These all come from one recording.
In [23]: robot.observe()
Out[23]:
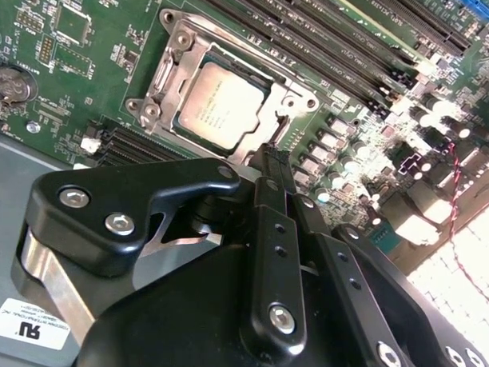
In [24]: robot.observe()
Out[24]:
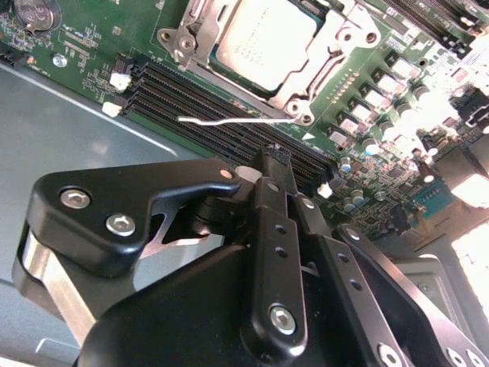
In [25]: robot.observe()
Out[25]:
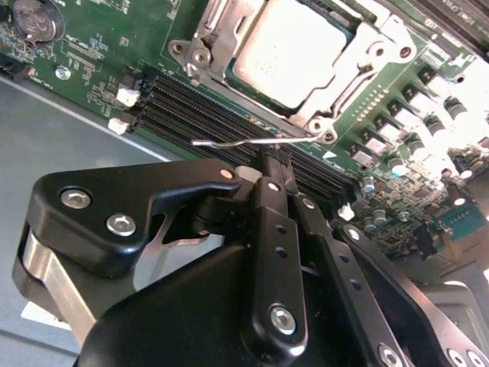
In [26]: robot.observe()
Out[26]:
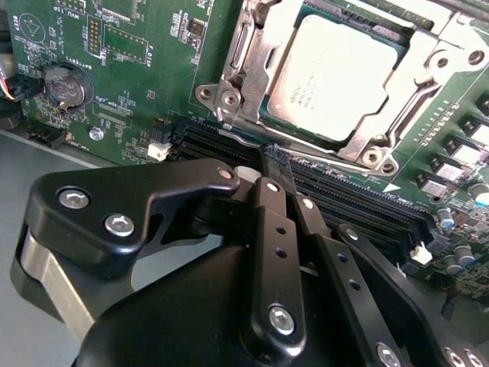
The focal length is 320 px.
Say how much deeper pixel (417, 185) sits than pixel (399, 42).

3.7 centimeters

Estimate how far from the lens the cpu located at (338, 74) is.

12.3 centimeters

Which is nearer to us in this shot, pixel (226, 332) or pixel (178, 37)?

pixel (226, 332)

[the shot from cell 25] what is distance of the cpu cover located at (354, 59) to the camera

14.5 centimeters

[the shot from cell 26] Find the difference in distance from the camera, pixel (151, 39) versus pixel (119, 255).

7.0 centimeters

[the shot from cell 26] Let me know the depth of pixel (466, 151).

13.3 centimeters

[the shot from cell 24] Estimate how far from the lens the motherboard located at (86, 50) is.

18.4 centimeters

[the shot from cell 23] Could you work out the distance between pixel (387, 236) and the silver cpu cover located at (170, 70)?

19.2 centimeters

